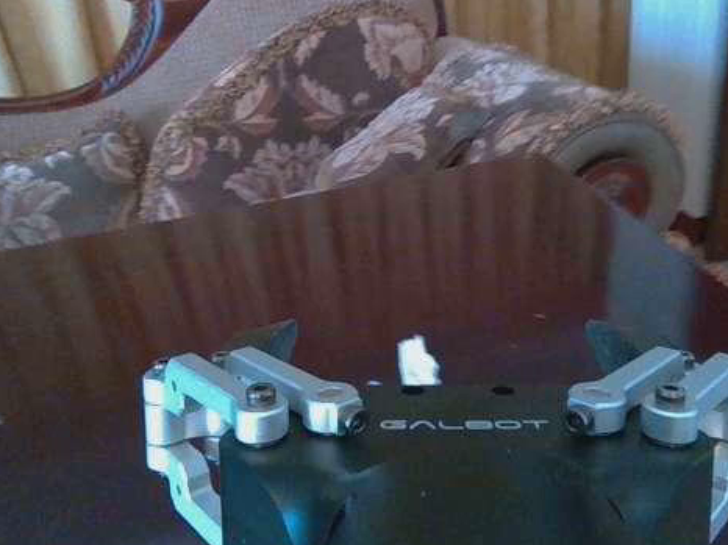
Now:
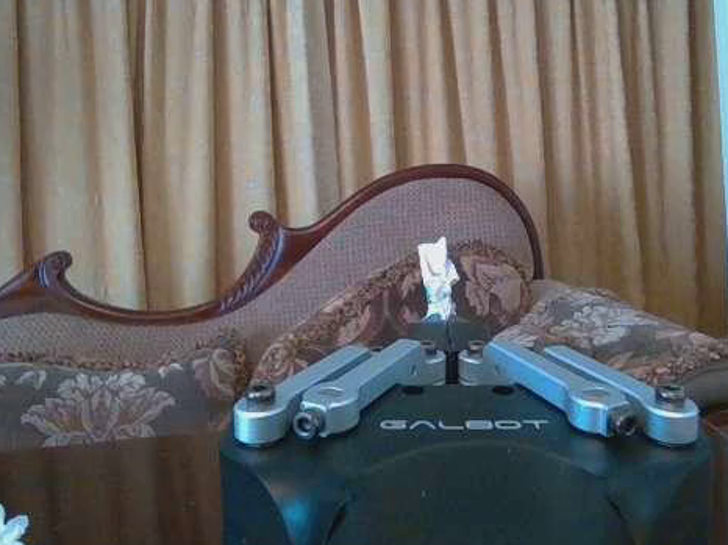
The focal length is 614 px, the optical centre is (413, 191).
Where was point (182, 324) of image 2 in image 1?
[61, 108]
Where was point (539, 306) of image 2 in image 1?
[441, 66]
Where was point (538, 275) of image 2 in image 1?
[441, 31]
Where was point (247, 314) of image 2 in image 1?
[134, 93]
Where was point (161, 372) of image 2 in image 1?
[49, 161]
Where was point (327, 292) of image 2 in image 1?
[217, 64]
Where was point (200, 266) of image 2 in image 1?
[74, 42]
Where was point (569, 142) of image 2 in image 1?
out of view
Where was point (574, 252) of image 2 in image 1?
[480, 4]
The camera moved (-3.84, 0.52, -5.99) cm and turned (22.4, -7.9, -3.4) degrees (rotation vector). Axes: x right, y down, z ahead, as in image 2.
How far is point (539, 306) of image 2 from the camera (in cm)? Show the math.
Same point in image 1: (441, 66)
Lens distortion: small
Corrected for the turn = (441, 66) rotated by (-22.4, 7.9, 3.4) degrees = (528, 314)
Shift in x = 528 - 539 = -11 px
Pixels from centre = 528 - 413 = 115 px
Depth = (focal length * move right - pixels from centre * move ahead) / shift = (614 * (-3.84) - 115 * (-5.99)) / (-11) = (-2357.76 - (-688.85)) / (-11) = -1668.91 / (-11) = 151.7 cm
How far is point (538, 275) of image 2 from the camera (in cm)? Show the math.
Same point in image 1: (441, 31)
Lens distortion: small
Corrected for the turn = (441, 31) rotated by (-22.4, 7.9, 3.4) degrees = (529, 279)
Shift in x = 529 - 538 = -9 px, too small to triangulate
Depth by eye ≈ 182.1 cm
